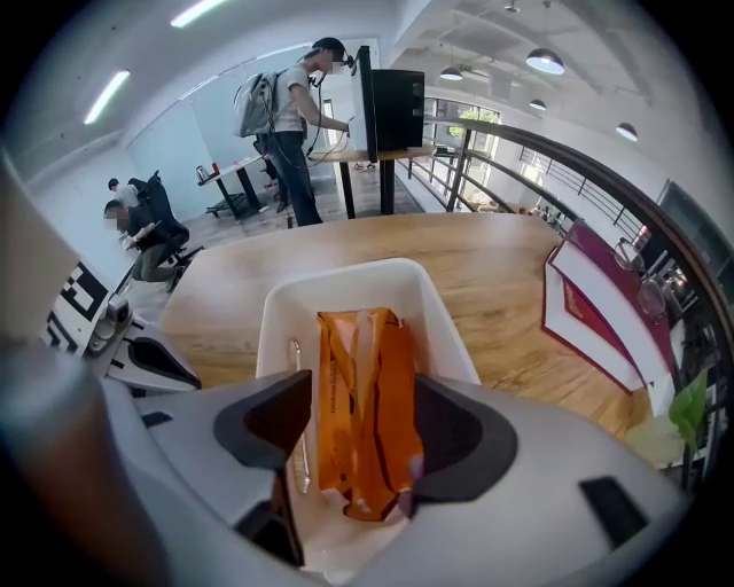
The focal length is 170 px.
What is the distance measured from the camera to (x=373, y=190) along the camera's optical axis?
2.282m

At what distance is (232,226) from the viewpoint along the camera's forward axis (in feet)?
7.019

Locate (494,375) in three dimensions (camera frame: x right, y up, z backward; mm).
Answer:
(145, -97, -158)

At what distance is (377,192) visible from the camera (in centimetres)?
224.4

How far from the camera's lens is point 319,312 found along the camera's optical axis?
0.484 ft

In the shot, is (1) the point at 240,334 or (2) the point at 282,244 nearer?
(1) the point at 240,334

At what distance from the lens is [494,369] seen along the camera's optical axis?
161 millimetres

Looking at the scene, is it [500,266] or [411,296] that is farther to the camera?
[500,266]

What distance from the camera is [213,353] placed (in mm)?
193

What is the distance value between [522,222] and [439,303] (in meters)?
0.455

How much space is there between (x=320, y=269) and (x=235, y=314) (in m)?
0.154

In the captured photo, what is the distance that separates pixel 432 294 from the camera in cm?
11.1

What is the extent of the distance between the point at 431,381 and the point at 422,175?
2.685 m

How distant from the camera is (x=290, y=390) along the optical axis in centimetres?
6.7

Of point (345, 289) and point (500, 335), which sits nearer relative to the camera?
point (345, 289)

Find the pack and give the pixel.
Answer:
[365,396]

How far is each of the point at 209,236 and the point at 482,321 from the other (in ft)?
10.861

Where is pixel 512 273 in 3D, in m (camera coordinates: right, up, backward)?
(0.247, 0.028, -0.242)
